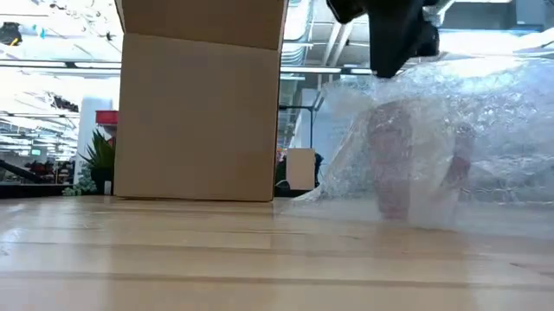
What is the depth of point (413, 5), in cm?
24.4
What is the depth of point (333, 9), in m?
0.328
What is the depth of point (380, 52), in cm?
25.9
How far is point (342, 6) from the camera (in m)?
0.324
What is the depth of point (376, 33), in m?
0.261
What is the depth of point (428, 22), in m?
0.277
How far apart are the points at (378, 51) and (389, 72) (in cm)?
2.6
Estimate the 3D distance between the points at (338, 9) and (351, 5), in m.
0.015
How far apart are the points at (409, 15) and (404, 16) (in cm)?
0.6
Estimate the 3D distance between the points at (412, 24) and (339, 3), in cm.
8.5
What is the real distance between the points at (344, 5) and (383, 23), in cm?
8.3
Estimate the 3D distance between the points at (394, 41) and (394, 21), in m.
0.018
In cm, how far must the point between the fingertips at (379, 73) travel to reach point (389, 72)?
1.1
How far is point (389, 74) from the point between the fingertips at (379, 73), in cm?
1.3
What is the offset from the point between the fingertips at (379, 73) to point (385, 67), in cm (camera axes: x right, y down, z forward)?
0.8, -0.8, 0.7
